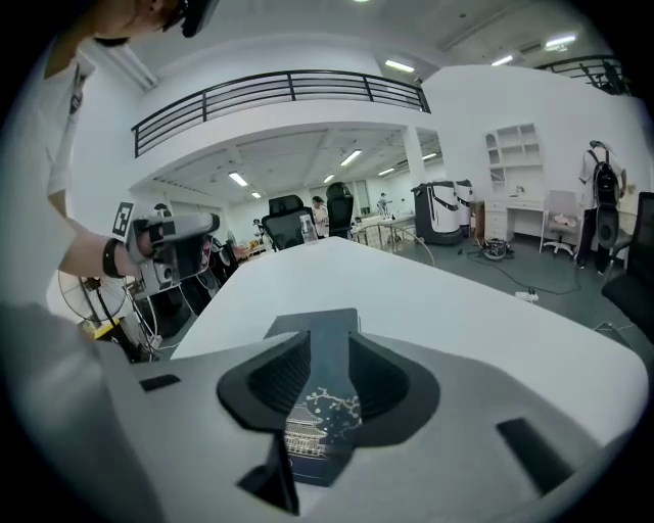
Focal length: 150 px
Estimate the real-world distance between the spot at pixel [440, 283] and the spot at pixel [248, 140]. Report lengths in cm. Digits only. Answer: 300.0
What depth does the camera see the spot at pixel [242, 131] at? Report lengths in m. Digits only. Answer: 1.762
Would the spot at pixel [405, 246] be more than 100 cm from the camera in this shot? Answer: Yes.
